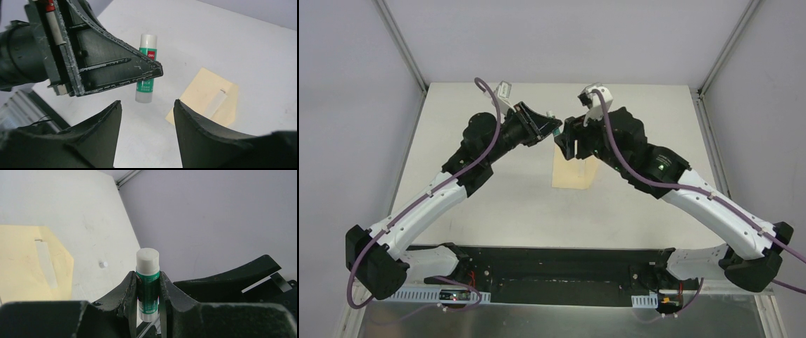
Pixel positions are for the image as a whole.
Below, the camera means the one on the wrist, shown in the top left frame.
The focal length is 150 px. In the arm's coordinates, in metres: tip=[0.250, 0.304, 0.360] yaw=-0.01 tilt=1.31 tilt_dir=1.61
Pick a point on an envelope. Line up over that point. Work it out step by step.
Envelope: at (207, 94)
Where the gripper would land: (171, 137)
Error right in the image: about 0.122 m
Error up in the image: about 0.124 m
Image right, in the arm's axes = (cos(yaw), sin(yaw)) = (cos(-0.01), sin(-0.01)) = (1.000, -0.010)
Image up, in the arm's axes = (-sin(yaw), cos(yaw)) = (0.010, 1.000)
Move = error right * image right + error up * image up = 0.122 * (1.000, -0.010) + 0.124 * (0.010, 1.000) = (0.123, 0.123) m
New position = tip + move = (0.250, 0.304) + (0.123, 0.123) = (0.373, 0.427) m
Length of the move = sqrt(0.123^2 + 0.123^2) = 0.174 m
Lined up already (within 0.02 m)? 0.174 >= 0.02, so no
